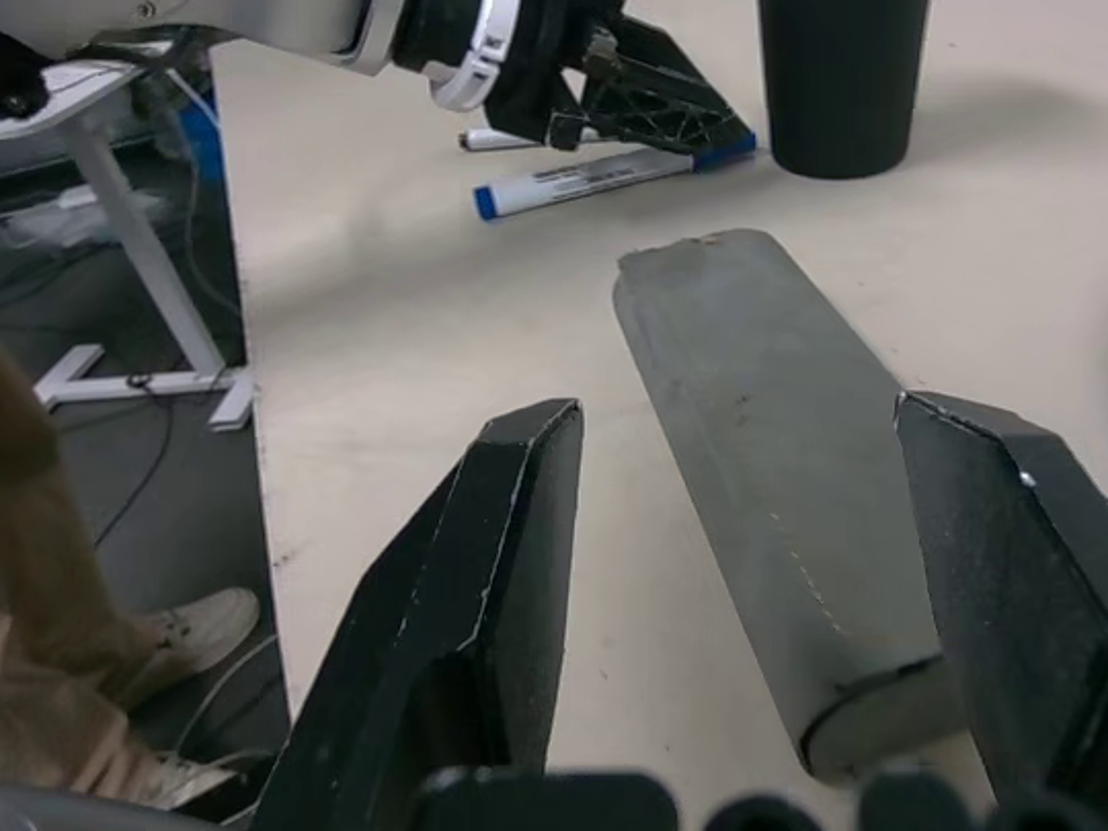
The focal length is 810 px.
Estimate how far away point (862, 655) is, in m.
0.127
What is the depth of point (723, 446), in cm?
17.8
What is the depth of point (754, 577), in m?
0.151
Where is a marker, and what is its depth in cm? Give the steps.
Pixel: (585, 179)
Endpoints: (477, 205), (755, 139)
Span in the image = sqrt((755 - 477)^2 + (205 - 139)^2) = 286 px
Actual span ≈ 12.3 cm
Distance = focal length * actual span / span in the image = 810 * 12.3 / 286 = 34.8 cm
